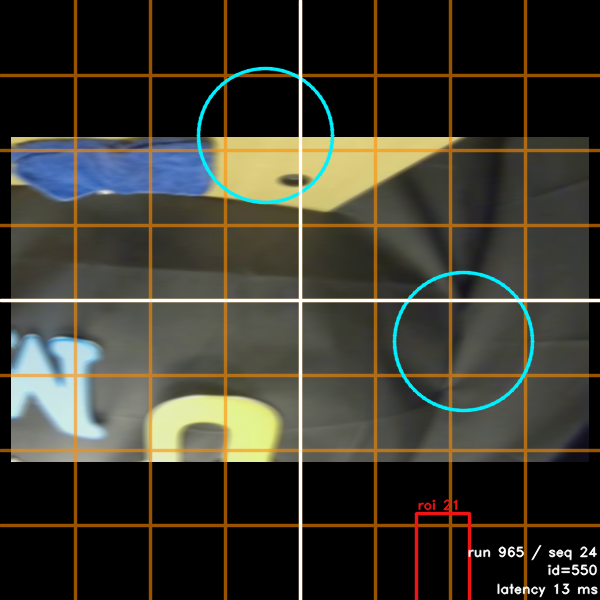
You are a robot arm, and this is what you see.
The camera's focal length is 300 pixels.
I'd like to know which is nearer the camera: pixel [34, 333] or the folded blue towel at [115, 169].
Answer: the folded blue towel at [115, 169]
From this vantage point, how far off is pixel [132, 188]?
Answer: approx. 0.414 m
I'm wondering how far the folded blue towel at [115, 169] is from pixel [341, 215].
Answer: approx. 0.544 m
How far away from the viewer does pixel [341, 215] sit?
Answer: approx. 0.709 m
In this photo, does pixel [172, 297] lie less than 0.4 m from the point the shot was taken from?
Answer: nope
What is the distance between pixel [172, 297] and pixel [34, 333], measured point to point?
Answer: approx. 0.363 m
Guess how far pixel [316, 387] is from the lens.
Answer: approx. 0.676 m
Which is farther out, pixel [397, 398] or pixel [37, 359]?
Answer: pixel [397, 398]
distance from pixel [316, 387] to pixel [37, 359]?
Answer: approx. 0.665 m
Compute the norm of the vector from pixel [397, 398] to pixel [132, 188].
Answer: approx. 0.865 m
